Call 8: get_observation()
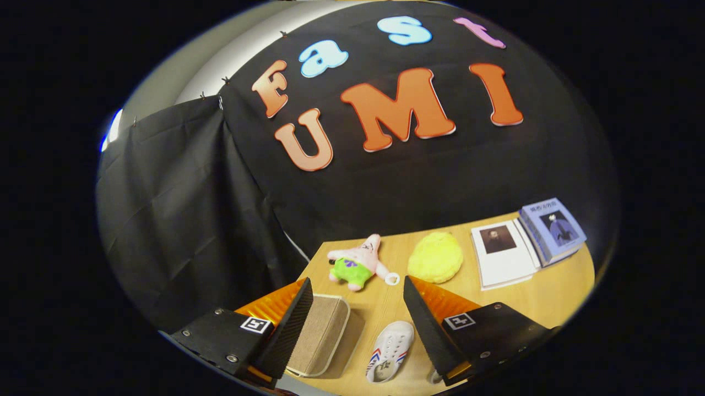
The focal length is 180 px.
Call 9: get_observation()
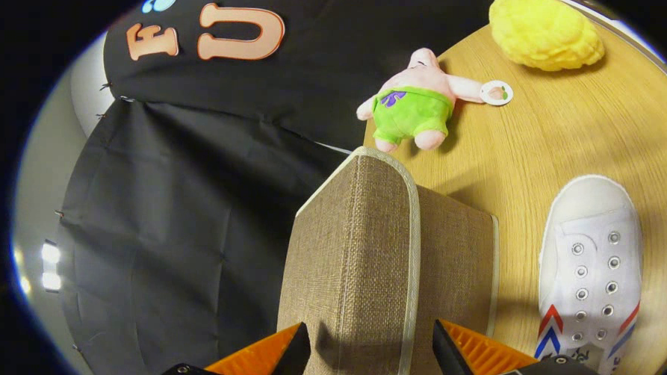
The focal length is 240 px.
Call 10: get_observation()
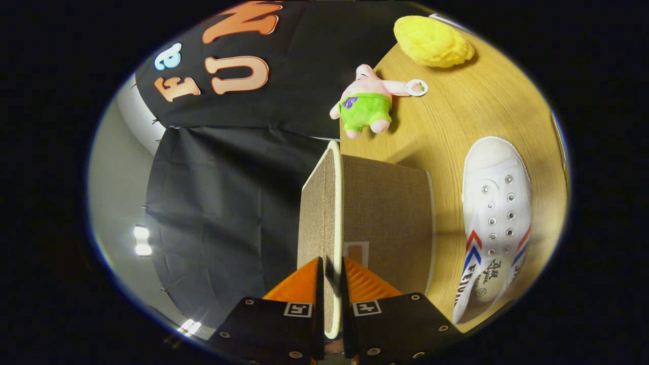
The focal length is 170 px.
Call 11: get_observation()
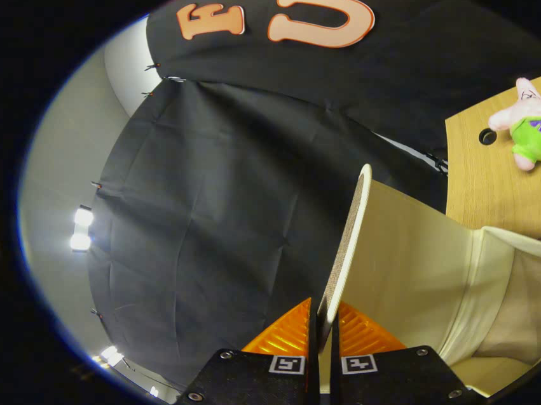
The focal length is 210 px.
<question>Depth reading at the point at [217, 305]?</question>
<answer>The range from the camera to the point at [217, 305] is 0.716 meters.</answer>
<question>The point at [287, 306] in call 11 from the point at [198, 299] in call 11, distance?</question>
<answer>The point at [287, 306] in call 11 and the point at [198, 299] in call 11 sit about 0.360 meters from each other.</answer>
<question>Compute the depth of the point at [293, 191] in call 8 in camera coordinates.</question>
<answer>Measured from the camera, the point at [293, 191] in call 8 is 1.036 meters away.</answer>
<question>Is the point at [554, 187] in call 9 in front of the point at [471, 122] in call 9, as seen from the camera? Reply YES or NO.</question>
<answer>YES</answer>
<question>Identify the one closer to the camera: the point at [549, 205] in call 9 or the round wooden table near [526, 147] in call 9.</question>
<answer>The nearer to the camera, of the point at [549, 205] in call 9 and the round wooden table near [526, 147] in call 9, is the point at [549, 205] in call 9.</answer>
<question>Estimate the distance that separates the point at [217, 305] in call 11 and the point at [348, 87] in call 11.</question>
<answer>The vector from the point at [217, 305] in call 11 to the point at [348, 87] in call 11 has a length of 1.106 meters.</answer>
